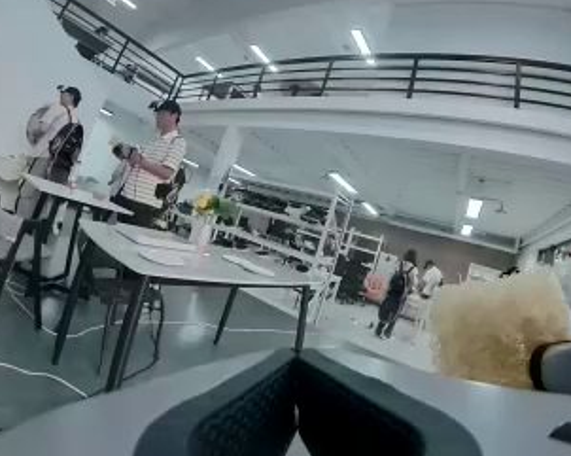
When you look at this picture and think about how far things are from the camera, which would you say is nearer, pixel 87,316 or pixel 388,260?
(A) pixel 388,260
(B) pixel 87,316
=> B
How far away from the viewer does pixel 522,42 sit?
(A) 1.03 meters
(B) 2.59 meters
(C) 1.63 meters
(D) 4.10 meters
=> B
How far is pixel 522,42 away from pixel 324,76?
(A) 1.52 meters
(B) 0.82 meters
(C) 0.44 meters
(D) 2.83 meters
=> D
What's the range from the camera to pixel 267,277?
(A) 0.52 meters
(B) 0.80 meters
(C) 1.23 meters
=> C
How much distance separates the camera from pixel 401,233?
(A) 3.82 meters
(B) 11.87 meters
(C) 8.13 meters
(D) 5.57 meters
=> D
At what distance from the camera does pixel 303,69 appear?
(A) 1.53 meters
(B) 4.16 meters
(C) 2.52 meters
=> B
depth from camera for pixel 324,76
(A) 8.54 meters
(B) 18.53 meters
(C) 1.81 meters
(D) 3.93 meters
=> D
